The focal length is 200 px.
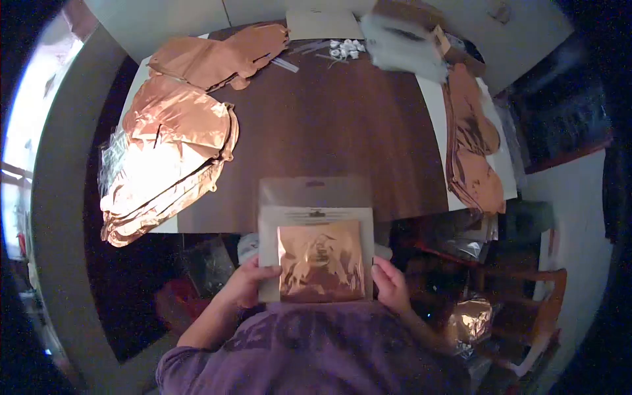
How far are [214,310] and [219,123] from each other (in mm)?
348

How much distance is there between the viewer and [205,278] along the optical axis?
290 mm

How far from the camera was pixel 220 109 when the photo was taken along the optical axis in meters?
0.363

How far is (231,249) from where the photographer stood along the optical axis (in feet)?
1.024

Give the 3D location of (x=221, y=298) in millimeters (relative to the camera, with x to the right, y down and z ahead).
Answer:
(-147, 176, 275)

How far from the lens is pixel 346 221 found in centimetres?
33.6

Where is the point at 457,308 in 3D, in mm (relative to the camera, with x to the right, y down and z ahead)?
(675, 540, 630)

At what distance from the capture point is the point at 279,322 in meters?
0.260

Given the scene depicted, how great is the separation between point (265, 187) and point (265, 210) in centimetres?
4.3

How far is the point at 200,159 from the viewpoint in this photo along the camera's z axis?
0.343 metres

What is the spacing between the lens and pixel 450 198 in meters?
0.364

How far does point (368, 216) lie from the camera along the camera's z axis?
342 mm

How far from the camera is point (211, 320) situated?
0.849 feet

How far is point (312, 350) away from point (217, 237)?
24.4cm

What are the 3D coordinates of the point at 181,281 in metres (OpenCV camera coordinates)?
(-0.235, 0.162, 0.284)

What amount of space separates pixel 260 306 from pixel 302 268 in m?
0.094
